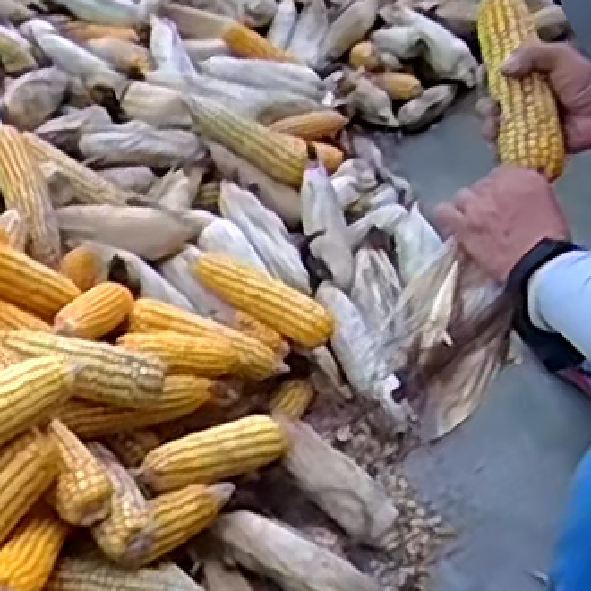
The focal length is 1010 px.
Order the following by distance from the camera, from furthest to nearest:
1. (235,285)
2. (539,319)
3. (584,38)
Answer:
(584,38), (235,285), (539,319)

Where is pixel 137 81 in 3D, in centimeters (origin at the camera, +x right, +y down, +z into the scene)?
(-22.4, -30.3, 143.9)

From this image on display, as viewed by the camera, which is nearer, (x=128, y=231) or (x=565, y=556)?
(x=565, y=556)

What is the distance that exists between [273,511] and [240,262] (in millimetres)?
306

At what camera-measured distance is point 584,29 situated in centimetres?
222.2

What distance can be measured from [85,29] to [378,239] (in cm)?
64.9

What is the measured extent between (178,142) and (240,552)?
575 millimetres

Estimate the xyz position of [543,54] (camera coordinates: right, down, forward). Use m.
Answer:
(0.203, -0.197, 0.822)

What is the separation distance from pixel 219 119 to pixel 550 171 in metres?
0.655

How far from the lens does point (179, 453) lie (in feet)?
3.154

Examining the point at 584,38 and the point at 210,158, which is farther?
the point at 584,38

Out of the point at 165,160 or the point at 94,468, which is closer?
the point at 94,468

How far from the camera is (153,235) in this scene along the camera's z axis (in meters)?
1.177

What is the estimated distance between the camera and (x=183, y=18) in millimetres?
1666

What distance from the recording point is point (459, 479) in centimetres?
112.0

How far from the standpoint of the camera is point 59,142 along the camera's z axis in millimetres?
1307

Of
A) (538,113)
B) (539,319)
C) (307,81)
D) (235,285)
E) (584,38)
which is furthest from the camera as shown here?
(584,38)

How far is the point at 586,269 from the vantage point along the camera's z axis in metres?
0.701

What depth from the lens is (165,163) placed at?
131.7 cm

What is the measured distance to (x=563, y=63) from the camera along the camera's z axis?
81.6cm

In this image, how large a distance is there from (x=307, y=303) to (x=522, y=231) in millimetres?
392

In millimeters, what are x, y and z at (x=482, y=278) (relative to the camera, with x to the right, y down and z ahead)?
(147, -13, 789)

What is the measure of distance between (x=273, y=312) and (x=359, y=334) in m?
0.113
